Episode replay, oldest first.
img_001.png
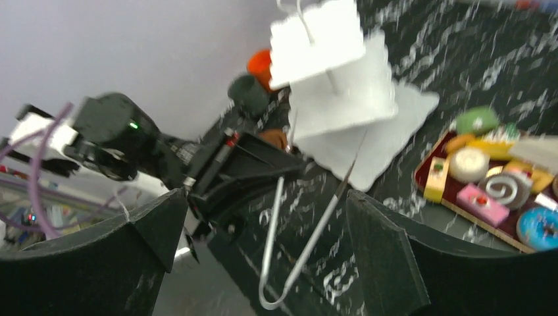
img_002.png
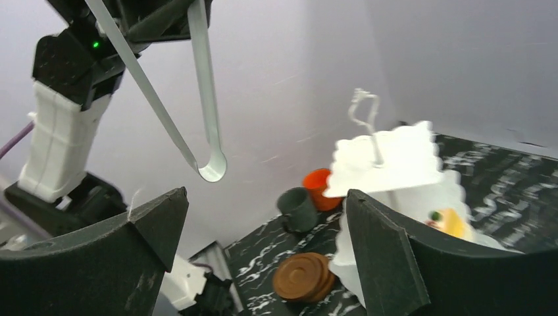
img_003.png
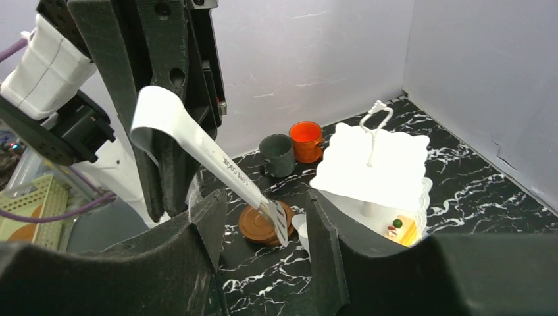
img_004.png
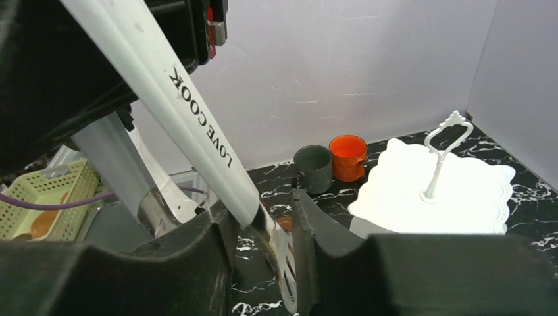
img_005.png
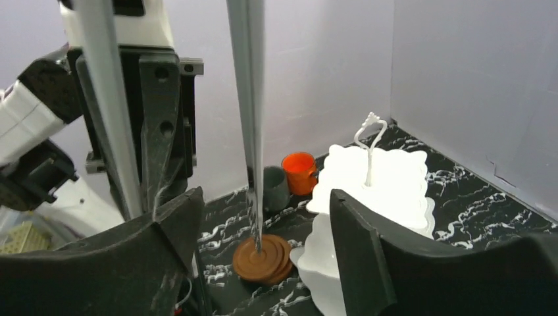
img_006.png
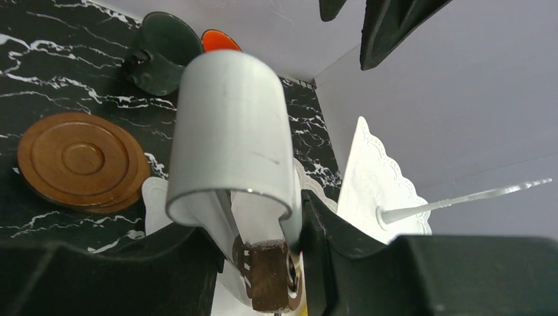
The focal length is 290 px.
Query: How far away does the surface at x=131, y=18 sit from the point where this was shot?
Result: From the viewpoint of this photo, the surface at x=131, y=18 is 46.7 centimeters away.
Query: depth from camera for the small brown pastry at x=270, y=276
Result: The camera is separated from the small brown pastry at x=270, y=276 by 11.5 centimeters.
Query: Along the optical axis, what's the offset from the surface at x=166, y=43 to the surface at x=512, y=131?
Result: The range offset of the surface at x=512, y=131 beyond the surface at x=166, y=43 is 11.0 centimeters.
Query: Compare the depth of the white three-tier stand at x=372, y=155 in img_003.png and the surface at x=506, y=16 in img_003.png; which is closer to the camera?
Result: Looking at the white three-tier stand at x=372, y=155 in img_003.png and the surface at x=506, y=16 in img_003.png, the camera sits closer to the white three-tier stand at x=372, y=155 in img_003.png.
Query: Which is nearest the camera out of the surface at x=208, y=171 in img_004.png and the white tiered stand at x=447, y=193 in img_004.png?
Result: Between the white tiered stand at x=447, y=193 in img_004.png and the surface at x=208, y=171 in img_004.png, the nearer to the camera turns out to be the surface at x=208, y=171 in img_004.png.
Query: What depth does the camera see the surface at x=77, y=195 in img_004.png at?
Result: Measured from the camera, the surface at x=77, y=195 in img_004.png is 76.3 centimeters away.
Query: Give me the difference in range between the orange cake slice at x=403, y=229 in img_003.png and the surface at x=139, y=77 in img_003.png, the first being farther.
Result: The additional distance from the camera to the orange cake slice at x=403, y=229 in img_003.png, beyond the surface at x=139, y=77 in img_003.png, is 28.6 centimeters.
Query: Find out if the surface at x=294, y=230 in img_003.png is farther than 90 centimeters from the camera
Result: No
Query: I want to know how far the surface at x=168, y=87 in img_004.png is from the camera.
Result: Looking through the camera, the surface at x=168, y=87 in img_004.png is about 7.3 centimeters away.
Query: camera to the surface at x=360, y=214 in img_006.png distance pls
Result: Looking through the camera, the surface at x=360, y=214 in img_006.png is about 23.0 centimeters away.
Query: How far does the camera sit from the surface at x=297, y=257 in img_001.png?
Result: From the lens, the surface at x=297, y=257 in img_001.png is about 57.6 centimeters away.
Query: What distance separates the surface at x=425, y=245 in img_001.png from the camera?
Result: In camera coordinates, the surface at x=425, y=245 in img_001.png has a depth of 7.2 centimeters.
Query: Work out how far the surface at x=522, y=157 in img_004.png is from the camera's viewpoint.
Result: The estimated depth of the surface at x=522, y=157 in img_004.png from the camera is 67.5 centimeters.
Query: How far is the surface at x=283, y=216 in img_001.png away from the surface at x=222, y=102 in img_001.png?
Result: Going straight from the surface at x=283, y=216 in img_001.png to the surface at x=222, y=102 in img_001.png covers 47.8 centimeters.
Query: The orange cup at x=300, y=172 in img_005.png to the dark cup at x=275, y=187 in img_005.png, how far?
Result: Straight-line distance, the orange cup at x=300, y=172 in img_005.png to the dark cup at x=275, y=187 in img_005.png: 7.5 centimeters.
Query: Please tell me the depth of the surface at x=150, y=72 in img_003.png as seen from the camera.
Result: Looking through the camera, the surface at x=150, y=72 in img_003.png is about 16.4 centimeters away.
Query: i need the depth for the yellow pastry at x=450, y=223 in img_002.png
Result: The camera's distance to the yellow pastry at x=450, y=223 in img_002.png comes out to 38.6 centimeters.
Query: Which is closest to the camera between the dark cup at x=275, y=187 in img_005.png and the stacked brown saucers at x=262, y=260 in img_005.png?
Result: The nearer to the camera, of the dark cup at x=275, y=187 in img_005.png and the stacked brown saucers at x=262, y=260 in img_005.png, is the stacked brown saucers.
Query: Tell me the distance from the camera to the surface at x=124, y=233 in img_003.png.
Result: The surface at x=124, y=233 in img_003.png lies at roughly 74.2 centimeters from the camera.
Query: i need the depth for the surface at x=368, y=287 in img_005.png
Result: The z-distance from the camera to the surface at x=368, y=287 in img_005.png is 8.5 centimeters.
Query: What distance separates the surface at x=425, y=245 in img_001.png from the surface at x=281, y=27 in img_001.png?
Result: The surface at x=281, y=27 in img_001.png lies at a distance from the surface at x=425, y=245 in img_001.png of about 48.3 centimeters.
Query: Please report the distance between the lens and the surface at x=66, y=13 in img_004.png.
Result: The camera sees the surface at x=66, y=13 in img_004.png at a depth of 6.7 centimeters.
